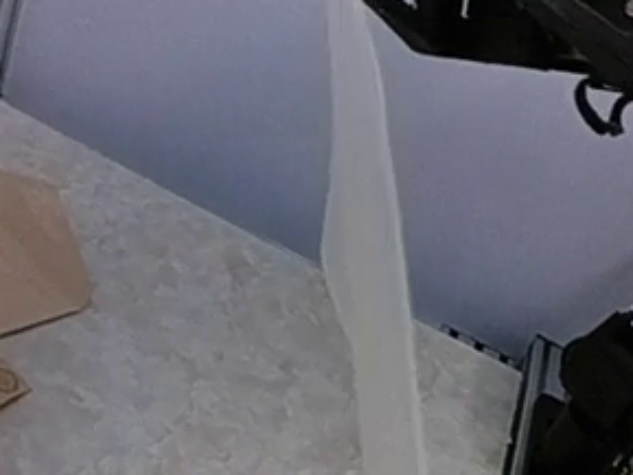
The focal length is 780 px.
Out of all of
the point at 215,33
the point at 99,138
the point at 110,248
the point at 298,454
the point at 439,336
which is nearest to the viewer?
the point at 298,454

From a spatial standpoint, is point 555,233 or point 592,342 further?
point 555,233

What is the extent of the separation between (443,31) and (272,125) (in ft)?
1.630

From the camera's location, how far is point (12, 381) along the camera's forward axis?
499 mm

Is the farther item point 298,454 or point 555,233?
point 555,233

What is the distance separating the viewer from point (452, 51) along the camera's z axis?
34.8cm

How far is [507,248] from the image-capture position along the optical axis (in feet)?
2.583

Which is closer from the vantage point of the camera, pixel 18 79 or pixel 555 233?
pixel 555 233

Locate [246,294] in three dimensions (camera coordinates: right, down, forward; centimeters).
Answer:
(-6.3, 5.1, 69.7)

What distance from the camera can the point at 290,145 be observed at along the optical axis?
827mm

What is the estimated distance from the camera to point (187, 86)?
84.3cm

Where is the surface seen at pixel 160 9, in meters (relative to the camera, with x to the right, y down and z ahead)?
(-0.174, -0.250, 0.822)

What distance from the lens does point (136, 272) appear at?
0.664 m

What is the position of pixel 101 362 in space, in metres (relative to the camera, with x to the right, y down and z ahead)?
(-0.160, 0.090, 0.555)

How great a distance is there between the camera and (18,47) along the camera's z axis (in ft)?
2.963

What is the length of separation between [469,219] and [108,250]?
1.189 ft

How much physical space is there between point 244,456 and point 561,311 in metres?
0.416

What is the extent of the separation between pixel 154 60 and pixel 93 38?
0.288ft

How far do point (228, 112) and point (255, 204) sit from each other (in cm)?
10.7

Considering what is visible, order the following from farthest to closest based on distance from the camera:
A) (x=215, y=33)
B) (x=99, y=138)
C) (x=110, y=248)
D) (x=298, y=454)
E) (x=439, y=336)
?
1. (x=99, y=138)
2. (x=215, y=33)
3. (x=439, y=336)
4. (x=110, y=248)
5. (x=298, y=454)

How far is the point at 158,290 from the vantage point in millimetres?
654

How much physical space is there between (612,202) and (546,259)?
0.093 meters

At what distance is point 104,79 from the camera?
0.877 meters
